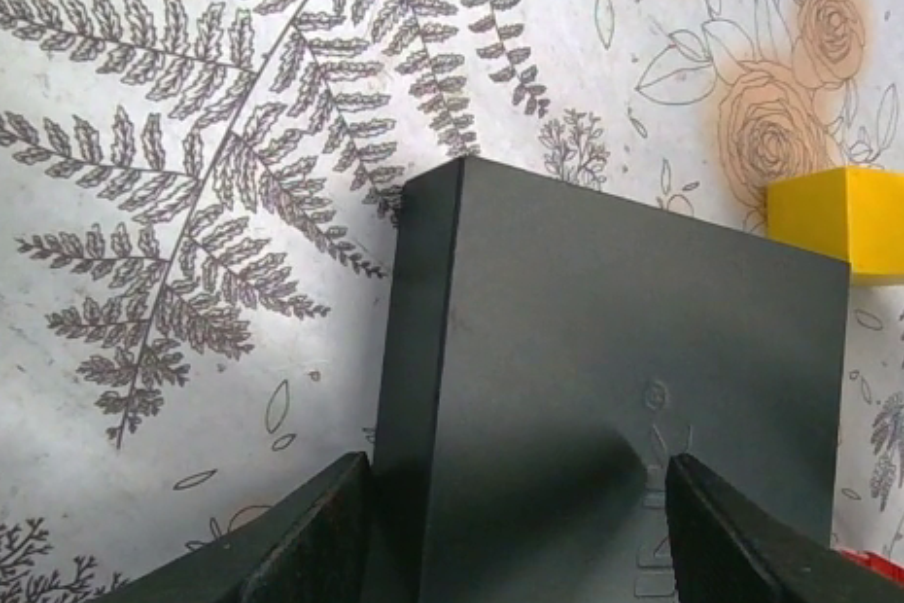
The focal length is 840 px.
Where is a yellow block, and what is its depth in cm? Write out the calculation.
Pixel: (883, 220)
Endpoints: (869, 170), (869, 284)
Size in the image = 284 − 170 = 114 px
True size ≈ 2.7 cm
Depth = focal length × true size / size in the image = 840 × 2.7 / 114 = 19.9 cm
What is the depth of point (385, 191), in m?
0.16
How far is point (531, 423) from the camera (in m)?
0.14
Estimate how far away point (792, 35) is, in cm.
21.5
